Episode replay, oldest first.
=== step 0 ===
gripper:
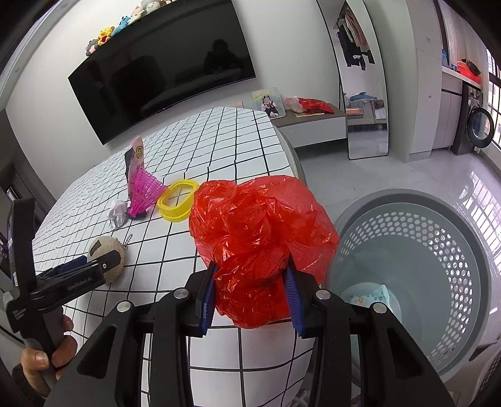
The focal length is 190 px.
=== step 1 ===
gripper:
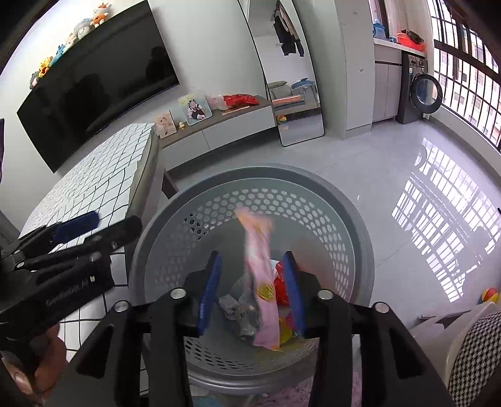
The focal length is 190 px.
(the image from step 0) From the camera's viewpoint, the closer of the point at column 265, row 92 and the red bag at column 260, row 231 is the red bag at column 260, row 231.
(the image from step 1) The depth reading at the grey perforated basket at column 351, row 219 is 17.1 cm.
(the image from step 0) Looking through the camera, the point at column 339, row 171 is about 129.0 cm away.
